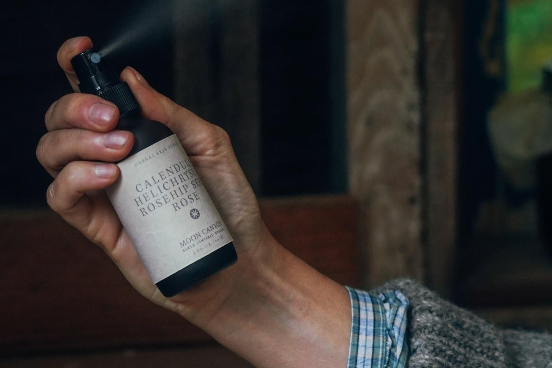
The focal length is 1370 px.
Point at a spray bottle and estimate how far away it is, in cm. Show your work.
Position in the image: (160, 191)
Endpoints: (92, 49), (201, 279)
Apparent span = √((201 - 92)² + (279 - 49)²) = 255 px
Physical span ≈ 11.0 cm
Depth = focal length × physical span / apparent span = 1370 × 11.0 / 255 = 59.1 cm
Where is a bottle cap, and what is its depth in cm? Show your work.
Position in the image: (103, 81)
Endpoints: (76, 55), (134, 110)
Apparent span = √((134 - 76)² + (110 - 55)²) = 80 px
Physical span ≈ 3.5 cm
Depth = focal length × physical span / apparent span = 1370 × 3.5 / 80 = 59.9 cm
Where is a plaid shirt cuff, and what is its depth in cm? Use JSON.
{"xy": [373, 367], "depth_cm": 63.8}
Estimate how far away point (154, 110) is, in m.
0.619
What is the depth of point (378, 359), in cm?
64.0
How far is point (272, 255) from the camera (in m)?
0.668
